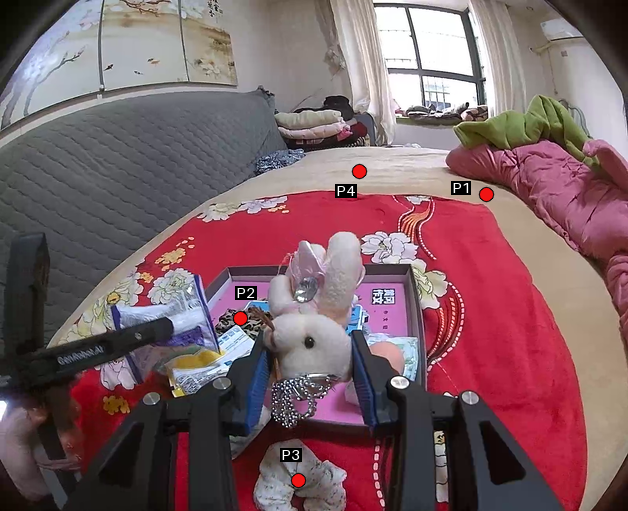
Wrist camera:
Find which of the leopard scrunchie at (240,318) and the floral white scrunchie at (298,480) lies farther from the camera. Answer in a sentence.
The leopard scrunchie lies farther out.

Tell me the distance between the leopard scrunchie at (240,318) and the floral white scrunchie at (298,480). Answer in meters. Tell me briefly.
Just about 0.206 m.

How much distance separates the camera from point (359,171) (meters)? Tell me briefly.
Approximately 0.931 m.

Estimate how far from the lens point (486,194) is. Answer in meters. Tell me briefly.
Around 0.600 m.

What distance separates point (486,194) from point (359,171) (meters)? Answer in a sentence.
They're about 0.525 m apart.

